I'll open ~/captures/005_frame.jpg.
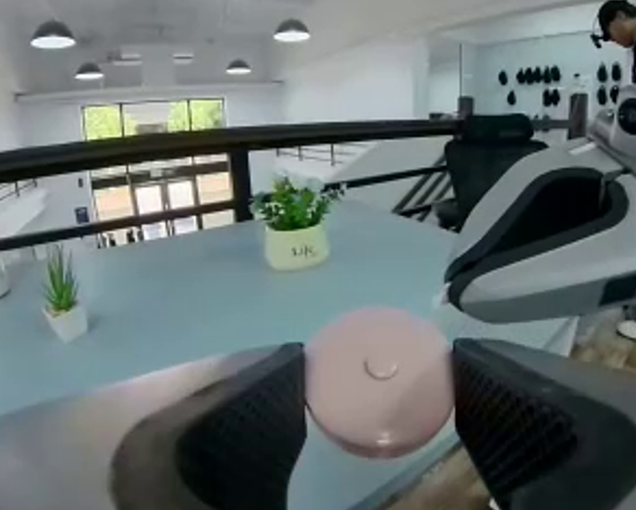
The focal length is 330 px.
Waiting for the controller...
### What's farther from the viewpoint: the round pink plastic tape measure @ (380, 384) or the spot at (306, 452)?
The spot at (306, 452) is more distant.

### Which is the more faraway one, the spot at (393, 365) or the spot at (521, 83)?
The spot at (521, 83) is farther.

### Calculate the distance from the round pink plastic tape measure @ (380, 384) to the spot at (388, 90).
I get 5.17 m.

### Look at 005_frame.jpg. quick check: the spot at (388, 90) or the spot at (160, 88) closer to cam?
The spot at (388, 90), it seems.

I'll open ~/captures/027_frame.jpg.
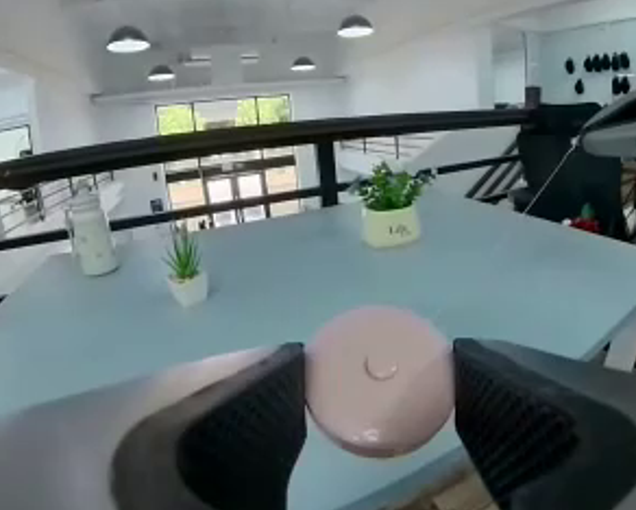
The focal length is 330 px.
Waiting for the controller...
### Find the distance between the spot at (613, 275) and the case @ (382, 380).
That's roughly 0.55 m.

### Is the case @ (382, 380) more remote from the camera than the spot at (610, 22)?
No

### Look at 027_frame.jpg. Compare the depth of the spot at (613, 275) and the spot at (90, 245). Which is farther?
The spot at (90, 245), by depth.

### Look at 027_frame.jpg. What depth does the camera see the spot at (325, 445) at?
0.29 m, roughly.

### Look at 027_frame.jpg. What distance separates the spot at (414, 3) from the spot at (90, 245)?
I'd say 5.58 m.

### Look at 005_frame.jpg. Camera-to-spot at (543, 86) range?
Approximately 3.85 m.

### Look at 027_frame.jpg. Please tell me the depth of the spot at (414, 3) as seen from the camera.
The spot at (414, 3) sits about 4.09 m away.

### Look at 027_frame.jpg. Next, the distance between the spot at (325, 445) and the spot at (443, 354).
Best guess: 0.23 m.

